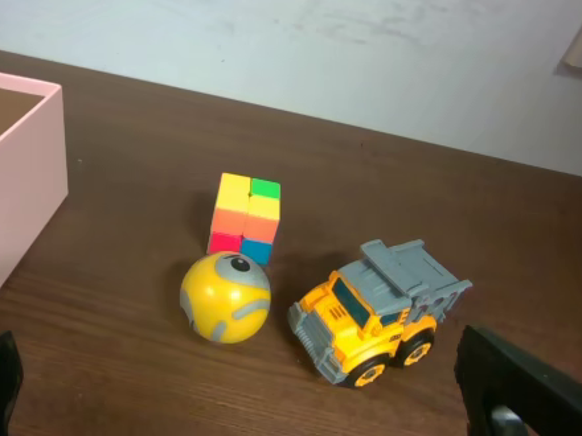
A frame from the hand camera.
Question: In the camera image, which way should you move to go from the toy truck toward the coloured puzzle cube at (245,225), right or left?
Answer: left

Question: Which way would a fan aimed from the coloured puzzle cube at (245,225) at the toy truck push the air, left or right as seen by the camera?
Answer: right

